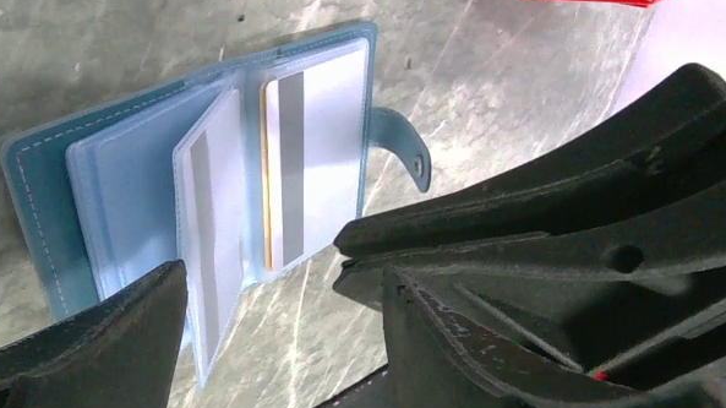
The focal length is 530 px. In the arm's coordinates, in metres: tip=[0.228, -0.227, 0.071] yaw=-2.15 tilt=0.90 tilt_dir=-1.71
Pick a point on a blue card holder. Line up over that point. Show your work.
Blue card holder: pixel (203, 172)
Going straight down, the gripper lands at: (205, 228)
Gap right in the picture ~ 0.004 m
Gap up in the picture ~ 0.018 m
Picture right, in the arm's axes = (cos(yaw), sin(yaw)) = (cos(-2.15), sin(-2.15)) = (-0.547, -0.837)
Picture up, in the arm's axes = (-sin(yaw), cos(yaw)) = (0.837, -0.547)
Move = gap right * picture right + gap up * picture up = 0.004 * (-0.547, -0.837) + 0.018 * (0.837, -0.547) = (0.013, -0.013) m
Goal = tip + move = (0.228, -0.227) + (0.013, -0.013) = (0.241, -0.240) m
Distance to move = sqrt(0.013**2 + (-0.013)**2) = 0.018 m
Lined up to begin with (within 0.02 m)? 0.018 < 0.02, so yes
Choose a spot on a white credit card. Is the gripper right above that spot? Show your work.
White credit card: pixel (311, 101)
Going straight down, the gripper lands at: (205, 228)
Gap right in the picture ~ 0.063 m
Gap up in the picture ~ 0.022 m
Picture right, in the arm's axes = (cos(yaw), sin(yaw)) = (cos(-2.15), sin(-2.15)) = (-0.547, -0.837)
Picture up, in the arm's axes = (-sin(yaw), cos(yaw)) = (0.837, -0.547)
Move = gap right * picture right + gap up * picture up = 0.063 * (-0.547, -0.837) + 0.022 * (0.837, -0.547) = (-0.016, -0.065) m
Goal = tip + move = (0.228, -0.227) + (-0.016, -0.065) = (0.212, -0.292) m
Distance to move = sqrt((-0.016)**2 + (-0.065)**2) = 0.067 m
Lined up (within 0.02 m)? 0.067 >= 0.02, so no
